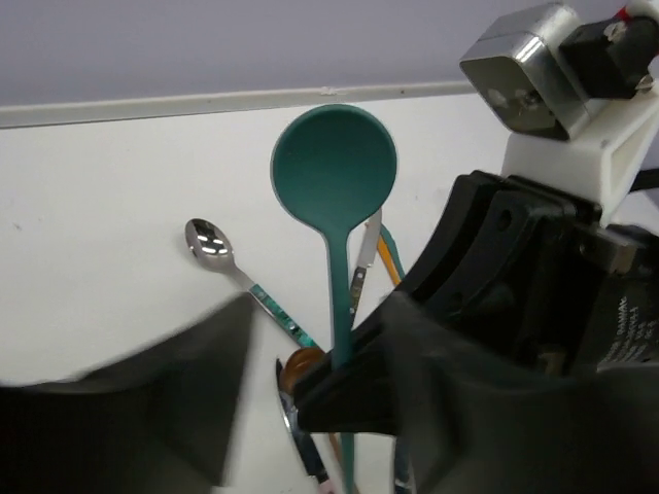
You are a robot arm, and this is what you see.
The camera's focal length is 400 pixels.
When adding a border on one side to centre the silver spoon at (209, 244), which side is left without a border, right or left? right
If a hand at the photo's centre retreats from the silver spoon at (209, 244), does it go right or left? right
